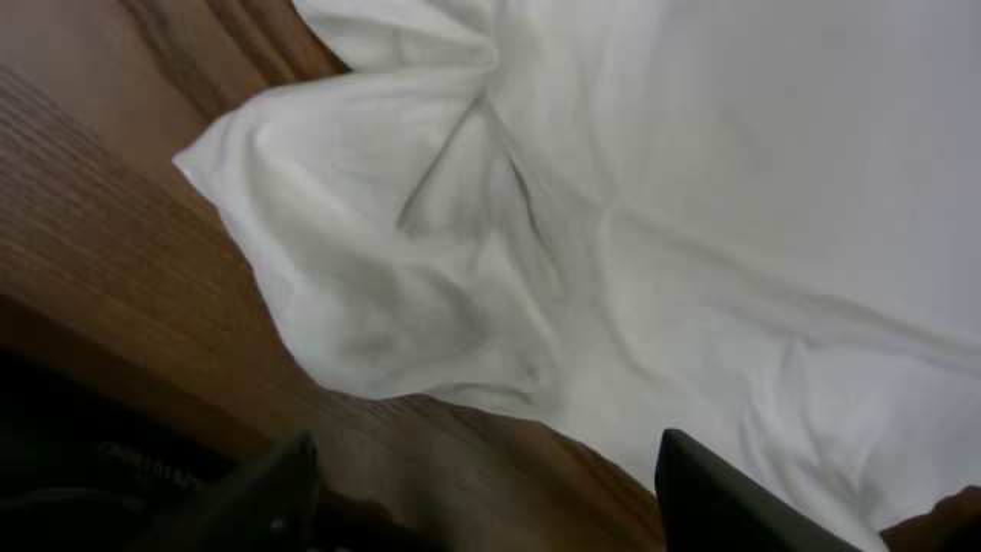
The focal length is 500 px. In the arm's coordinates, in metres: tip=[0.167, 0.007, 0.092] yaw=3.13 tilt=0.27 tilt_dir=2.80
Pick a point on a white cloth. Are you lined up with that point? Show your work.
White cloth: at (604, 224)
Going straight down, the gripper lands at: (418, 225)
Gap right in the image ≈ 0.075 m
Gap up in the image ≈ -0.008 m
Image right, in the arm's axes = (cos(yaw), sin(yaw)) = (cos(3.13), sin(3.13)) = (-1.000, 0.012)
Image up, in the arm's axes = (-sin(yaw), cos(yaw)) = (-0.012, -1.000)
Move = gap right × image right + gap up × image up = 0.075 × (-1.000, 0.012) + (-0.008) × (-0.012, -1.000) = (-0.075, 0.009) m
Goal = tip + move = (0.167, 0.007) + (-0.075, 0.009) = (0.092, 0.016) m
Length of the move = √((-0.075)² + 0.009²) = 0.076 m
Lined up (within 0.02 m)? 0.076 ≥ 0.02, so no
